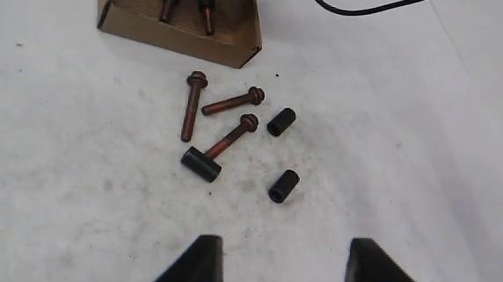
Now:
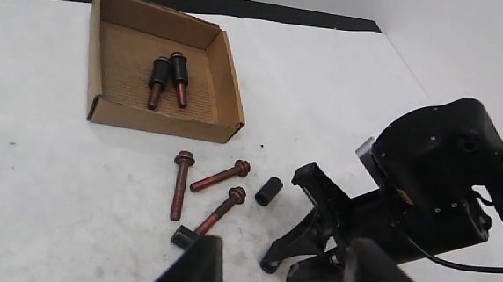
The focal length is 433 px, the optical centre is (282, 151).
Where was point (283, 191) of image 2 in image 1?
[296, 123]
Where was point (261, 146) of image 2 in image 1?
[276, 75]
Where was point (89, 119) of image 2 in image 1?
[99, 27]
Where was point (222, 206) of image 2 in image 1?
[234, 132]
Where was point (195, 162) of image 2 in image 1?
[208, 85]
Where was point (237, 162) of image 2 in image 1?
[251, 88]
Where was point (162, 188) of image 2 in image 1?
[173, 107]
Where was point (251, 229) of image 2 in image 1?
[261, 158]
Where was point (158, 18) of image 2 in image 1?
out of view
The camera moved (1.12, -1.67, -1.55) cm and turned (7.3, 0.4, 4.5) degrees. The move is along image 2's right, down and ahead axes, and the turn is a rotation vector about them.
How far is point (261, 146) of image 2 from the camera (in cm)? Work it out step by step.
Match in image 1: (276, 75)
Lens distortion: small
Corrected for the turn = (276, 75) rotated by (-7.3, -0.4, -4.5) degrees = (269, 132)
Parallax in y = 132 − 146 = -14 px
Pixels from centre = 132 − 151 = -19 px
Depth = (focal length × move down − pixels from centre × move ahead) ÷ parallax = (433 × (-1.67) − (-19) × (-1.55)) ÷ (-14) = (-723.11 − 29.45) ÷ (-14) = -752.56 ÷ (-14) = 53.8 cm
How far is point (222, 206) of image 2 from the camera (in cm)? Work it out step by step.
Match in image 1: (234, 132)
Lens distortion: small
Corrected for the turn = (234, 132) rotated by (-7.3, -0.4, -4.5) degrees = (232, 191)
Parallax in y = 191 − 206 = -15 px
Pixels from centre = 191 − 151 = 40 px
Depth = (focal length × move down − pixels from centre × move ahead) ÷ parallax = (433 × (-1.67) − 40 × (-1.55)) ÷ (-15) = (-723.11 − (-62)) ÷ (-15) = -661.11 ÷ (-15) = 44.1 cm
